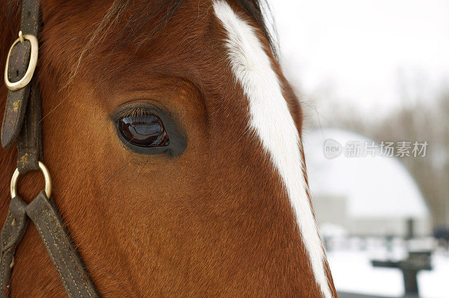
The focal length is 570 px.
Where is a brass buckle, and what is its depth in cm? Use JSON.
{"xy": [30, 65], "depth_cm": 47.3}
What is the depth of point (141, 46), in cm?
46.7
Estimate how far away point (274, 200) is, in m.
0.437
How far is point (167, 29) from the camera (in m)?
0.476
